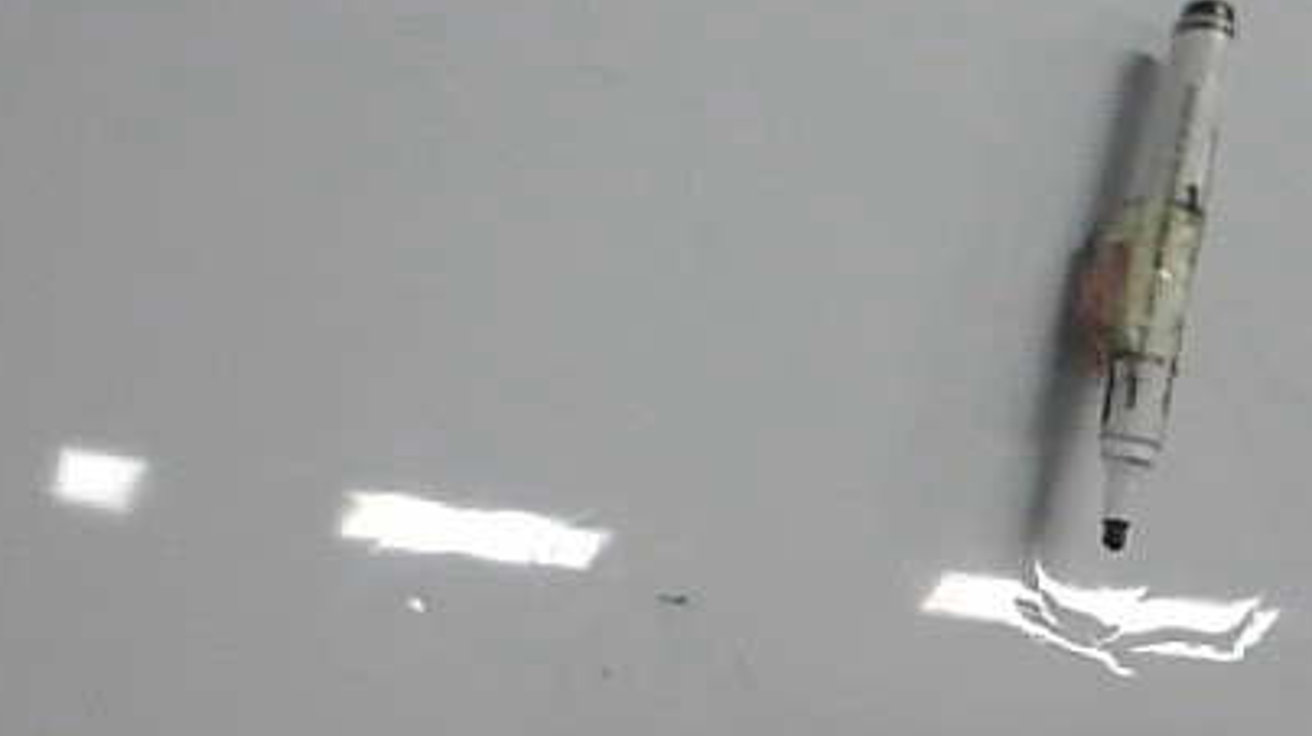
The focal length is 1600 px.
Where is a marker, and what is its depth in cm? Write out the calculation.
Location: (1137, 271)
Endpoints: (1089, 260), (1191, 280)
Apparent size = √((1191 − 1089)² + (280 − 260)²) = 104 px
True size ≈ 2.5 cm
Depth = focal length × true size ÷ apparent size = 1600 × 2.5 ÷ 104 = 38.5 cm
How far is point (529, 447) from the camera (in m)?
0.329
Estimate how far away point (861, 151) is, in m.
0.362
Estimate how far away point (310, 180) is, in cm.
30.8
